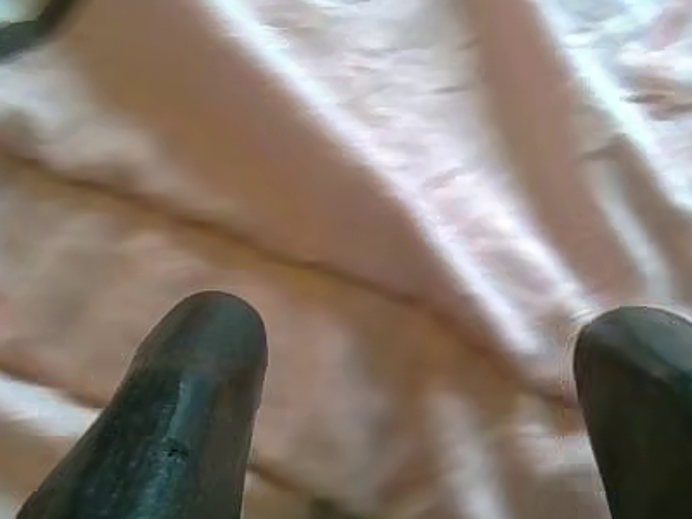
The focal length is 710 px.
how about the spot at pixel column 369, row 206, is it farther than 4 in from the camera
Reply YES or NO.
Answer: YES
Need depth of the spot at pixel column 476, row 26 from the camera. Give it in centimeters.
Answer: It's 21.7 cm away.
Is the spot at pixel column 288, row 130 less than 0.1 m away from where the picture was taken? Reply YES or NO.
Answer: NO
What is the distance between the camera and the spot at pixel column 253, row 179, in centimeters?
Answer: The spot at pixel column 253, row 179 sits about 18.9 cm away.
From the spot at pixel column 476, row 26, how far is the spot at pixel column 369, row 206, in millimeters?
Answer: About 76 mm.
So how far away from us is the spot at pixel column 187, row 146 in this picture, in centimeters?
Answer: Somewhere near 19.2 cm.
